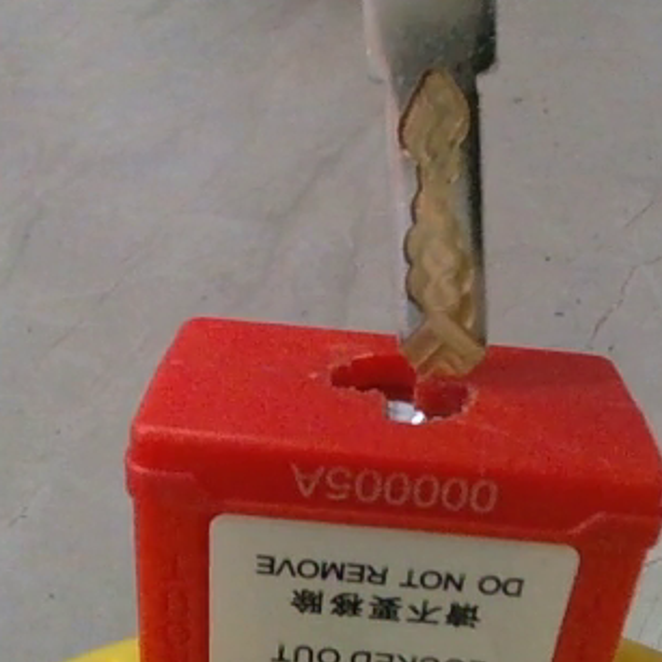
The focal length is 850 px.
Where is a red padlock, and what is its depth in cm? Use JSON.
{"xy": [387, 600], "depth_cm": 6.2}
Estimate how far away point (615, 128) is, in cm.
29.2
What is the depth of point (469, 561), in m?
0.060
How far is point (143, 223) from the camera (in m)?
0.327
